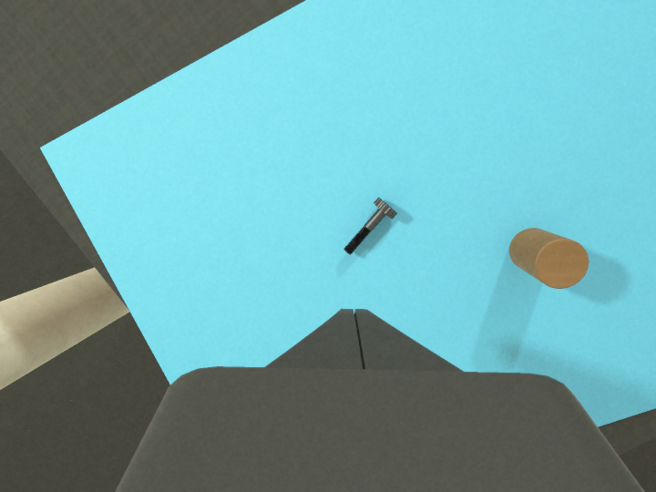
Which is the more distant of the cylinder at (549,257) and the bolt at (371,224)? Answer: the bolt
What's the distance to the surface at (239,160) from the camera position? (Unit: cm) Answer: 24.2 cm
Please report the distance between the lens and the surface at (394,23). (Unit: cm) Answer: 22.0 cm
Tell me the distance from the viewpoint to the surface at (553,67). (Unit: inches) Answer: 8.6 in
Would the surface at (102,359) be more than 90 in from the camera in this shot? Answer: no
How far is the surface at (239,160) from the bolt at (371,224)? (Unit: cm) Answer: 8.7 cm
